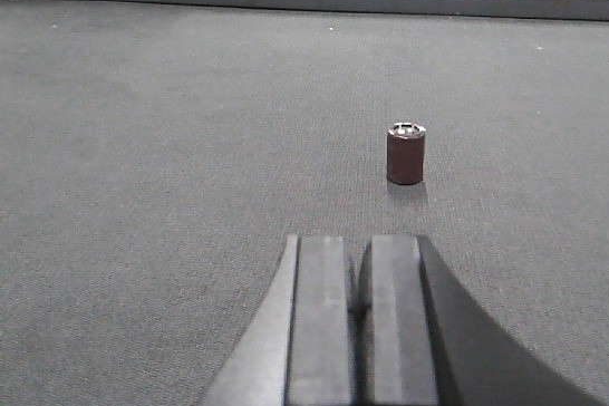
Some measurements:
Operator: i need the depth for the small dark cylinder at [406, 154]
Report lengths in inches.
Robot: 16.4 inches
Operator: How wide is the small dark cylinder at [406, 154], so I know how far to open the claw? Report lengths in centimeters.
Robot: 2.8 centimeters
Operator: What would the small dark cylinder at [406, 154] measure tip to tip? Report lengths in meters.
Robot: 0.048 meters
